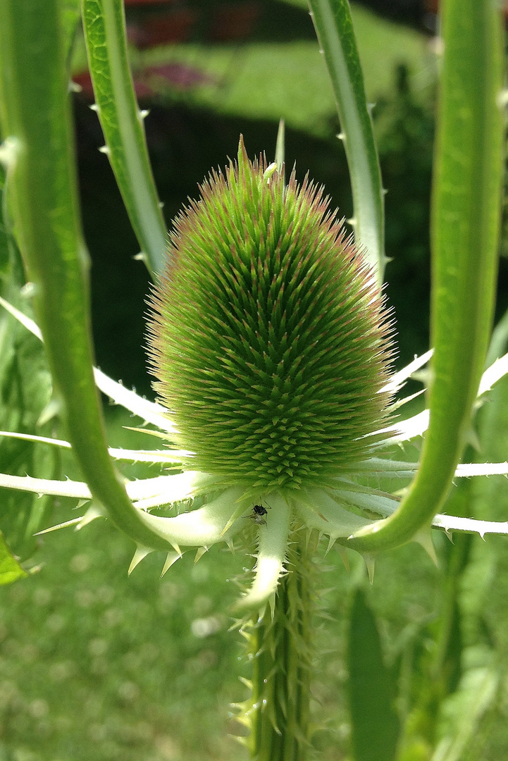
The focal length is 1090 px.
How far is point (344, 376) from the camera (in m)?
0.183
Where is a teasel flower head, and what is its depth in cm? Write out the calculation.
Location: (270, 351)
Edges: (239, 142), (270, 588)
Size in the image = √((270 − 239)² + (588 − 142)²) = 447 px
True size ≈ 7.5 cm
Depth = focal length × true size ÷ size in the image = 1090 × 7.5 ÷ 447 = 18.3 cm
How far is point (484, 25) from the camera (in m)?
0.148
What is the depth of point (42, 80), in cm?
14.9
